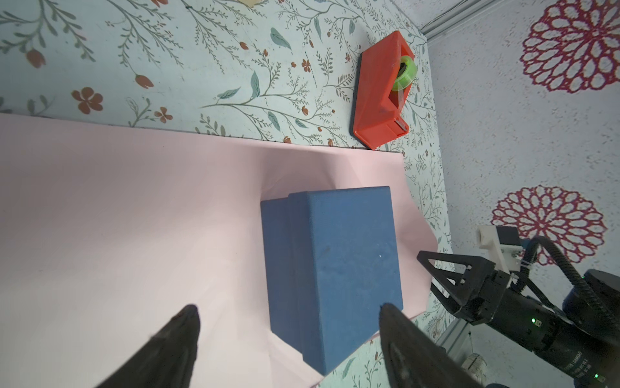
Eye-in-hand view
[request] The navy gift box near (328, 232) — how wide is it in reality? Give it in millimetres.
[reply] ~144 millimeters
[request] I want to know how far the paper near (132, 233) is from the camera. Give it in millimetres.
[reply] ~159 millimeters
